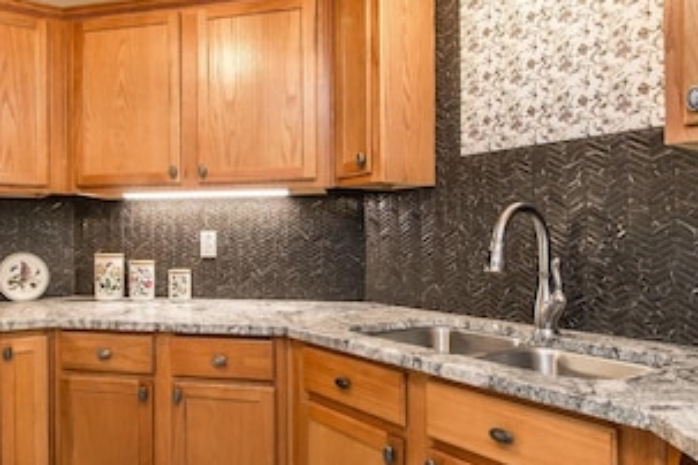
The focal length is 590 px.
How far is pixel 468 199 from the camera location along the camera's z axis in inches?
88.7

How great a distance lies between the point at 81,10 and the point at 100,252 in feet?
3.67

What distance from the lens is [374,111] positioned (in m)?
2.21

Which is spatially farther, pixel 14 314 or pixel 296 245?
pixel 296 245

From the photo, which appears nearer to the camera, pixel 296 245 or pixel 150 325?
pixel 150 325

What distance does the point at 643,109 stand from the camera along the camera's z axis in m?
1.81

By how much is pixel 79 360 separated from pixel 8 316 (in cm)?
32

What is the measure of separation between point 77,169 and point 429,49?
1558 mm

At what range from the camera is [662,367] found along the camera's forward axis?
1514 mm

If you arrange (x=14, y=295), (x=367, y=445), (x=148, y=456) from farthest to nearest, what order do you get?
(x=14, y=295) > (x=148, y=456) > (x=367, y=445)

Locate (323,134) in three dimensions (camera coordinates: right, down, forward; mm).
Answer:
(-129, -394, 2401)

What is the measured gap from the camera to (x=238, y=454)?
2.05 metres

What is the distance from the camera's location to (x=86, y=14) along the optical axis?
243cm

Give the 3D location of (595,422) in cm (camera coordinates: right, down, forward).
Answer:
(44, 36, 123)

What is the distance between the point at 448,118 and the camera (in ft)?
7.63

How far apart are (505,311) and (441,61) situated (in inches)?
37.8

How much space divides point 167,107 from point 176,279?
0.80 metres

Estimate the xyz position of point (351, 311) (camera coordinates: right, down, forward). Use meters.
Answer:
(-0.02, 0.32, 2.40)

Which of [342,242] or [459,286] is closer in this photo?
[459,286]

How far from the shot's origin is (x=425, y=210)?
7.90 feet

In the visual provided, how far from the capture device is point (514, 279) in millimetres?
2114

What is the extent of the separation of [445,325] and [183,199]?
133 cm

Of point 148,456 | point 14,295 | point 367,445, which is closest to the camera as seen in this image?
point 367,445
